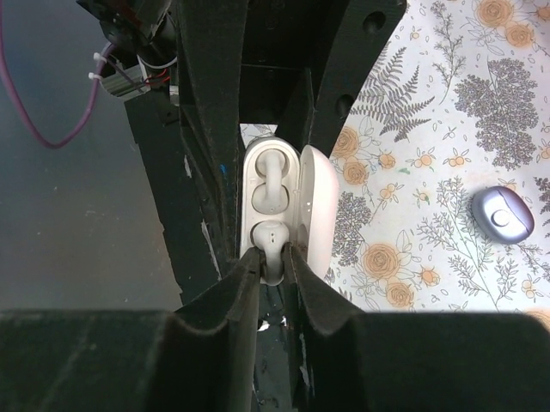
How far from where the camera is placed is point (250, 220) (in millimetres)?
147

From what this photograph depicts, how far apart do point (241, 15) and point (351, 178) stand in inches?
12.24

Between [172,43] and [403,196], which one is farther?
[172,43]

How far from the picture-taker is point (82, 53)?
478mm

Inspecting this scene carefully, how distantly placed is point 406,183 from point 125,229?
354 mm

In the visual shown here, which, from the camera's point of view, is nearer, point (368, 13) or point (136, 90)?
point (368, 13)

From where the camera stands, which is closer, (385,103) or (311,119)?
(311,119)

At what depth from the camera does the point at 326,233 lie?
0.451 feet

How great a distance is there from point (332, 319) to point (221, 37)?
9.3 centimetres

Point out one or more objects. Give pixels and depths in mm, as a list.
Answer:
- pale earbud [270,240]: 142 mm

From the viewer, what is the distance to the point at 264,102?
173 millimetres

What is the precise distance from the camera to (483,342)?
0.105 ft

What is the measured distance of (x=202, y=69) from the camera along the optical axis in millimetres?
117

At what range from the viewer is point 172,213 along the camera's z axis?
16.82 inches

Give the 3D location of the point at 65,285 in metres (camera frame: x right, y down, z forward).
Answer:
(-0.275, 0.100, 0.439)

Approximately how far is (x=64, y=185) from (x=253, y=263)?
0.443m

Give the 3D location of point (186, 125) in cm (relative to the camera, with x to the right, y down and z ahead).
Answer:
(-4.6, -4.4, 17.7)

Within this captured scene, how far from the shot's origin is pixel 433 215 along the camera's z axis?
380 millimetres
